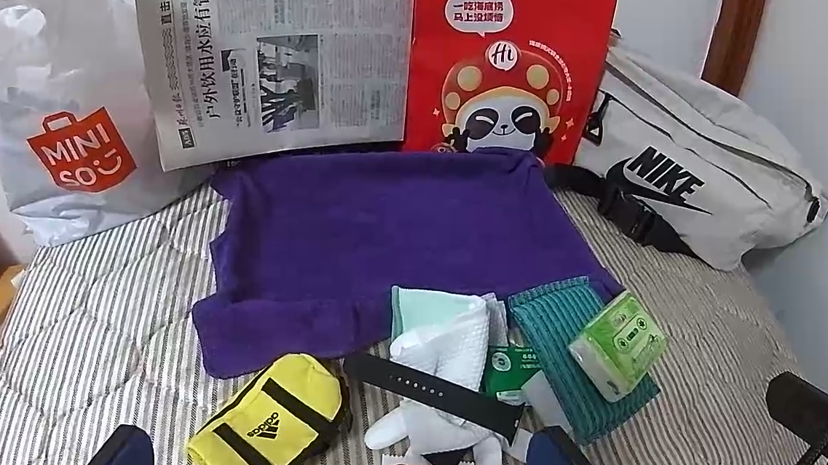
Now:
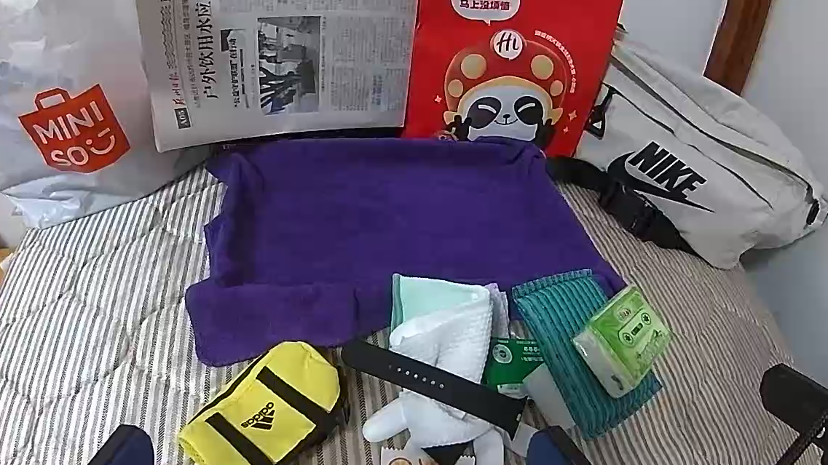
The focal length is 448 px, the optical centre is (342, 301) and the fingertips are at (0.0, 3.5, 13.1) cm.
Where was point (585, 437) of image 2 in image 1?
[583, 442]
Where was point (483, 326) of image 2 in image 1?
[480, 335]
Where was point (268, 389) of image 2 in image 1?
[273, 400]
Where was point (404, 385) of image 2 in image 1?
[404, 394]
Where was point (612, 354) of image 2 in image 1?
[607, 360]
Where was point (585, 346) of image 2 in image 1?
[580, 352]
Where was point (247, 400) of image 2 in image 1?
[252, 411]
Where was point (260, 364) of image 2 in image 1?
[265, 375]
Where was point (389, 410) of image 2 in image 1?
[390, 418]
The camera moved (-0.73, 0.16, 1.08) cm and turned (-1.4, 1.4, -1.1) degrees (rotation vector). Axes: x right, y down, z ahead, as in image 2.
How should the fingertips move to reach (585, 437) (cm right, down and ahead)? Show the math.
Match in image 1: (583, 442)
Lens distortion: too large to triangulate
Depth: about 24.8 cm
Right of the camera: about 15.7 cm
Down from the camera: about 8.8 cm
From the fingertips = (right, down, depth) - fingertips = (15.7, 8.8, 24.8) - (0.0, 3.5, 13.1) = (15.7, 5.3, 11.7) cm
Between the fingers? no
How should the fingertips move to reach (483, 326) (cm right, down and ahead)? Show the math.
Match in image 1: (480, 335)
Lens distortion: small
Without the rotation = (480, 335) rotated by (1.4, -1.4, 1.1) degrees = (467, 326)
Disparity in x = 467 - 483 = -16 px
Pixels from centre = 467 - 342 = 125 px
Depth = (focal length * move right - pixels from centre * move ahead) / disparity = (448 * (-0.73) - 125 * 1.08) / (-16) = (-327.04 - 135) / (-16) = -462.04 / (-16) = 28.9 cm
Right of the camera: about 9.5 cm
Down from the camera: about 1.7 cm
From the fingertips = (right, down, depth) - fingertips = (9.5, 1.7, 28.9) - (0.0, 3.5, 13.1) = (9.5, -1.8, 15.8) cm
Between the fingers? no
